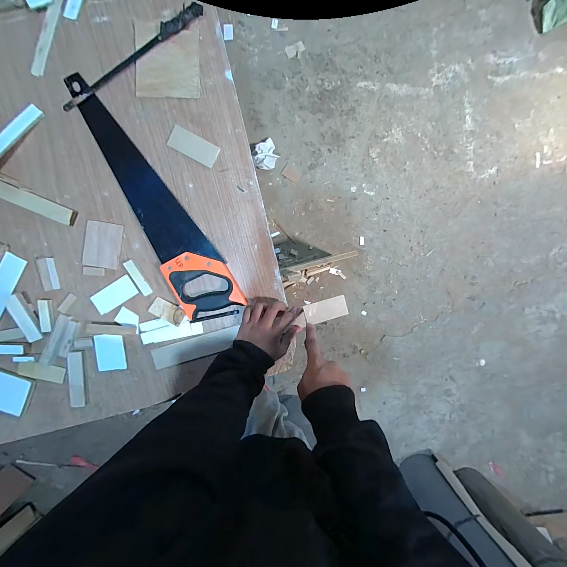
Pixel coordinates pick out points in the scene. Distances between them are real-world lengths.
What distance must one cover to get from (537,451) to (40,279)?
88.87 inches

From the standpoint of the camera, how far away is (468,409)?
53.02 inches

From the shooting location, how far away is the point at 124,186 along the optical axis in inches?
19.70

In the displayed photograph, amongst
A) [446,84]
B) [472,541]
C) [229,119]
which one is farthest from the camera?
[446,84]

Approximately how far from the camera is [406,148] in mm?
1284

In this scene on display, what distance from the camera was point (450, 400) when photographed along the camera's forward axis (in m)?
1.348

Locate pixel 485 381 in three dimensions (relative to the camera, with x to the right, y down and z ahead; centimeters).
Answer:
(105.7, 51.1, 133.8)

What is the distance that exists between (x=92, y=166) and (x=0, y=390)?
19.26 inches

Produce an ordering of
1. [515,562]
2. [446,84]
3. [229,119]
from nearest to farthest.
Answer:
1. [229,119]
2. [515,562]
3. [446,84]

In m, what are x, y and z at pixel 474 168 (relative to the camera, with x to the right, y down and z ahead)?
(0.980, -0.590, 1.311)

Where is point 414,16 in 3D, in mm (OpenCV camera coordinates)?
(648, -1317, 1262)

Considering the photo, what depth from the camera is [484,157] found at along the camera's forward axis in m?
1.314

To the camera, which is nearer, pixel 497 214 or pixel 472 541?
pixel 472 541

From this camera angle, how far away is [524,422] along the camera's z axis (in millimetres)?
1376

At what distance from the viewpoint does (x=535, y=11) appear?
1.303 m

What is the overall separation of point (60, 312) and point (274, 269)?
0.432m

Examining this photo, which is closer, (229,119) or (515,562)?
(229,119)

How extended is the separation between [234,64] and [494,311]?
1.794m

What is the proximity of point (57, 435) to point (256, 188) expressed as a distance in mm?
1816

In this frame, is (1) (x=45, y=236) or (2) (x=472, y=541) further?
(2) (x=472, y=541)

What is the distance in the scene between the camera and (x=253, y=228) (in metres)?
0.519

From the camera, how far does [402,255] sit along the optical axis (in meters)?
1.313

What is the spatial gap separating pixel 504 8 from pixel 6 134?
2141 millimetres
